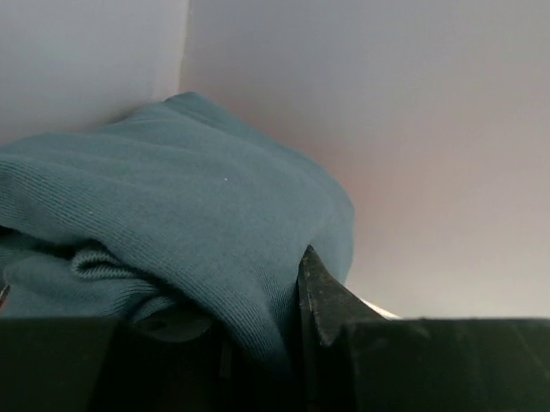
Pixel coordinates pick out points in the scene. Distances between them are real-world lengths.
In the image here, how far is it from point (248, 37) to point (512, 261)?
31.1 cm

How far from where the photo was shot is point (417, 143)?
305 mm

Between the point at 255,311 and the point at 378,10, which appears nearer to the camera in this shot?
the point at 255,311

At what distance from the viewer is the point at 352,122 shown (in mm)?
313

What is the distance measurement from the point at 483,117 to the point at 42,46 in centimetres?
26.5

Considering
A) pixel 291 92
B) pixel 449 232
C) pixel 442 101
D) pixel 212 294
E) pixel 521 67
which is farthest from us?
pixel 449 232

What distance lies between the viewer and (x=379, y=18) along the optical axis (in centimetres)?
24.6

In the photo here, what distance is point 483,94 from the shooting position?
0.257m

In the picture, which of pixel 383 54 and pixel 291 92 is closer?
pixel 383 54

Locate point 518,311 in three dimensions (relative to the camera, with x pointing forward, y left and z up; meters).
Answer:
(0.412, -0.266, -0.115)

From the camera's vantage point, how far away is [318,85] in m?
0.299

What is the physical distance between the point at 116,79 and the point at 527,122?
271mm

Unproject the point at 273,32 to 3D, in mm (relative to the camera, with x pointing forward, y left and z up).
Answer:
(281, 1, 124)

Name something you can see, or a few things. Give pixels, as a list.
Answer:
- teal t-shirt (171, 194)

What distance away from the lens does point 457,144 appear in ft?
0.957

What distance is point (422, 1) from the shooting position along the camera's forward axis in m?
0.230

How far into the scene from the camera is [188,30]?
0.304 metres
